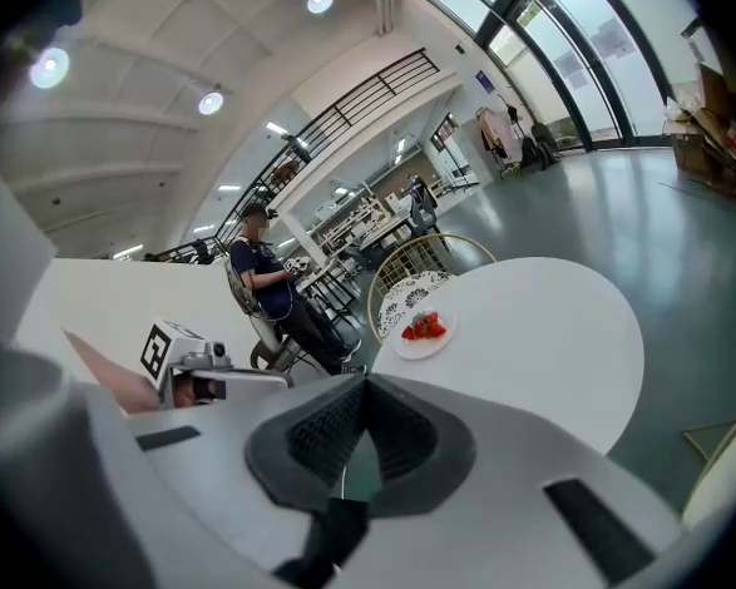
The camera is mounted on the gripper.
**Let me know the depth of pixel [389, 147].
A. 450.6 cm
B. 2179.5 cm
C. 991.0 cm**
A

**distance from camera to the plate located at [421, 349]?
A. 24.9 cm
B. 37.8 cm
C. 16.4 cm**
B

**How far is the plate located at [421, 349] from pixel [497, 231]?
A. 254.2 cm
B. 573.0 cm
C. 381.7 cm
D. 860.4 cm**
A

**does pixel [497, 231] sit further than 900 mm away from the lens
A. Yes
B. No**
A

